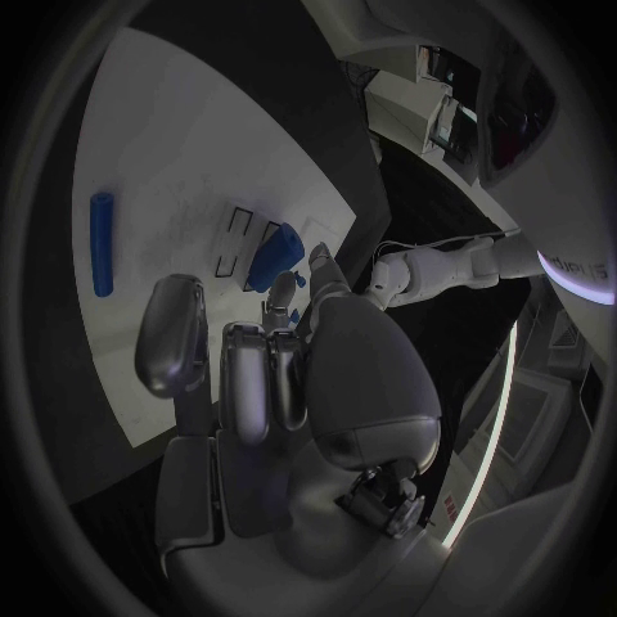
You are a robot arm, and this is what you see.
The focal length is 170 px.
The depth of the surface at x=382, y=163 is 1046mm.
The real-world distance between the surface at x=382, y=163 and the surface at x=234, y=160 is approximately 1368mm.
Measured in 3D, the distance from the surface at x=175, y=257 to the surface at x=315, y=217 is 182mm.
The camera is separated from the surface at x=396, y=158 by 1003mm.
